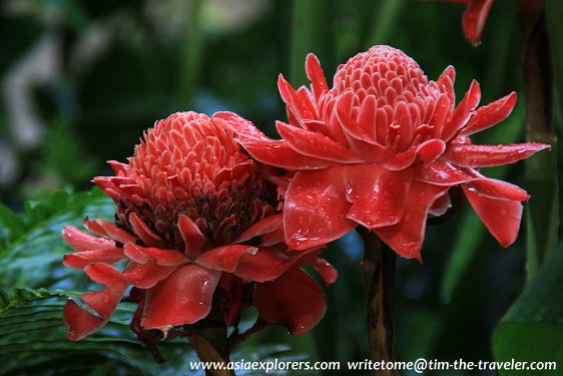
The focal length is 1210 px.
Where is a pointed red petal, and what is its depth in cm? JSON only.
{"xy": [266, 144], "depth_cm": 51.8}
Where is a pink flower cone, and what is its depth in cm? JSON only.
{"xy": [384, 151], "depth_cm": 51.2}
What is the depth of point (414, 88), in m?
0.533
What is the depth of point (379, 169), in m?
0.513
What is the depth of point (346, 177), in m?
0.515
